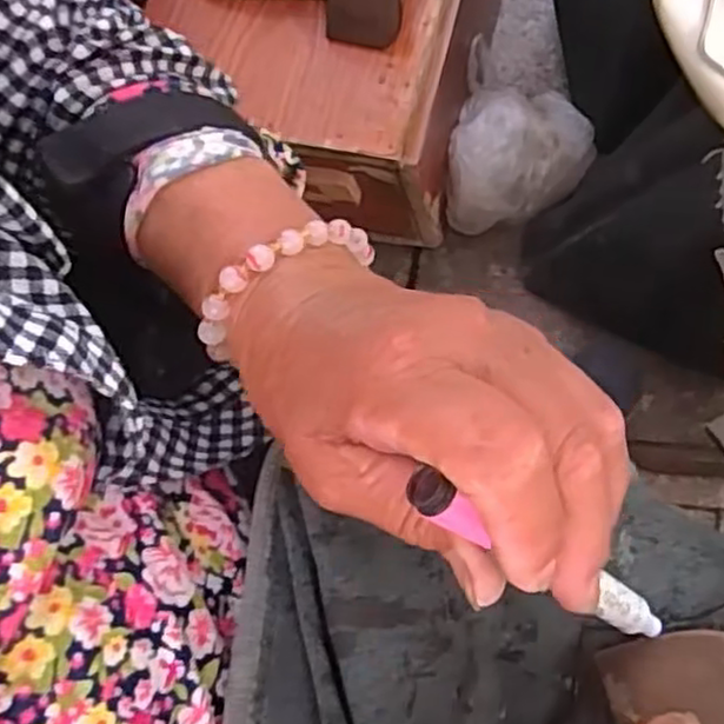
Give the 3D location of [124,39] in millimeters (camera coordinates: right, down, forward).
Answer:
(-80, -114, 289)

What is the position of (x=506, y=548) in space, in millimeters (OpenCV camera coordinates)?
(34, 42, 182)

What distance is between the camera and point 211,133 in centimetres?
27.2

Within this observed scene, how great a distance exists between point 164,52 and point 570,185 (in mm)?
479

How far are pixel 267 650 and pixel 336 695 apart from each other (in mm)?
27

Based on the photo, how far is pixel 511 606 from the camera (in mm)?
272

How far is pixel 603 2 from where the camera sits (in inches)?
23.34

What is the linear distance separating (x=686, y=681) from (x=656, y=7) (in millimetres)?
369

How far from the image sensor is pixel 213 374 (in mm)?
318

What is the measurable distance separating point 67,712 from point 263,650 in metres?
0.052

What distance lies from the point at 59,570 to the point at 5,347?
0.074 m

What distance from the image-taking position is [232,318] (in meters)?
0.249

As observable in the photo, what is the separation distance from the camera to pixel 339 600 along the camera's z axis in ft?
0.860

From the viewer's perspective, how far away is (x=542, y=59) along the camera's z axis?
0.798 metres

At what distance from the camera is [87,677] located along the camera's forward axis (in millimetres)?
226

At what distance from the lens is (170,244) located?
0.261 m

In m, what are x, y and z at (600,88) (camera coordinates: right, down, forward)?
(0.208, -0.238, 0.643)
